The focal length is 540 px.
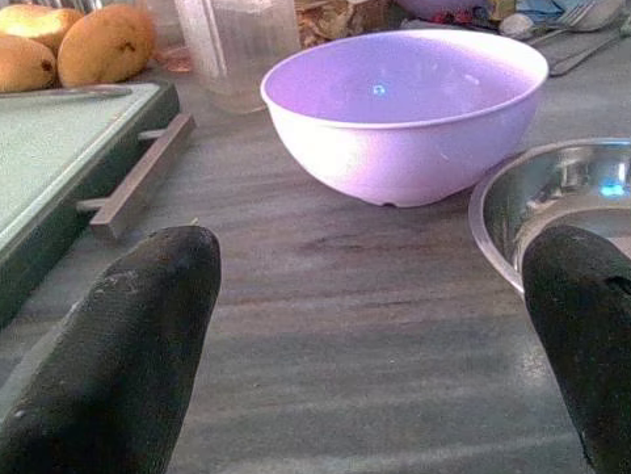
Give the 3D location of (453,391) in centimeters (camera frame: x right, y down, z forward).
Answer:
(4.5, 5.1, 17.4)

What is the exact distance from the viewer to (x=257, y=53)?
0.387 m

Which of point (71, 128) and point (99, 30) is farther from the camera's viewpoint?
point (99, 30)

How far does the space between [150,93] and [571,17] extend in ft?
1.259

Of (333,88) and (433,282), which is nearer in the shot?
(433,282)

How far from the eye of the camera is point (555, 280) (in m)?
0.086

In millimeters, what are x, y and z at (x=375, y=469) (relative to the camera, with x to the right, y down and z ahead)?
(18, 69, 158)

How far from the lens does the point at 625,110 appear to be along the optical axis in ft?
1.064

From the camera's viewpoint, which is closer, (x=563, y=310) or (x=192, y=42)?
(x=563, y=310)

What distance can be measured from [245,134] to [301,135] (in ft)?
0.491

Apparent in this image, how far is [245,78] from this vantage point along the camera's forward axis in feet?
1.276

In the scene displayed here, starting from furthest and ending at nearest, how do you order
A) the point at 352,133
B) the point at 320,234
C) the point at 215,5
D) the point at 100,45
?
the point at 100,45, the point at 215,5, the point at 320,234, the point at 352,133

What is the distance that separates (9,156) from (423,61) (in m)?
0.263

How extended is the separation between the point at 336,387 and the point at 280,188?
0.474ft

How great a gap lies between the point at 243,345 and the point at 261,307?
21 mm

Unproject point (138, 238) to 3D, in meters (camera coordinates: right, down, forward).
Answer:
(-0.092, 0.000, 0.279)

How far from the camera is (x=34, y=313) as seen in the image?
240mm

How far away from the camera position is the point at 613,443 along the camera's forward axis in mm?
71

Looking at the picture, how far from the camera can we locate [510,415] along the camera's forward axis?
164 millimetres

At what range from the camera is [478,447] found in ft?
0.517

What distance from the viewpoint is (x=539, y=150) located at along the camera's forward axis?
235mm

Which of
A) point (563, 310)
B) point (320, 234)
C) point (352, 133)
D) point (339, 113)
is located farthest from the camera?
point (339, 113)

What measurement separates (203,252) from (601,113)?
0.317m
